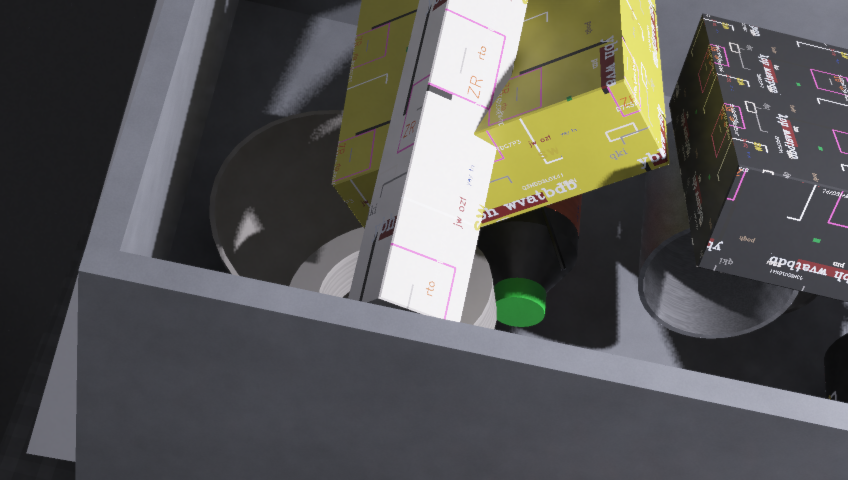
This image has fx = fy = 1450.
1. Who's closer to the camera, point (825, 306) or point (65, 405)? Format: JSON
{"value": "point (65, 405)"}
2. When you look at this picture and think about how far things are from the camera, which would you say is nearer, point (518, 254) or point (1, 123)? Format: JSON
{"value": "point (518, 254)"}
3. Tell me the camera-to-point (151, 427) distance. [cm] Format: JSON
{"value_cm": 69.1}
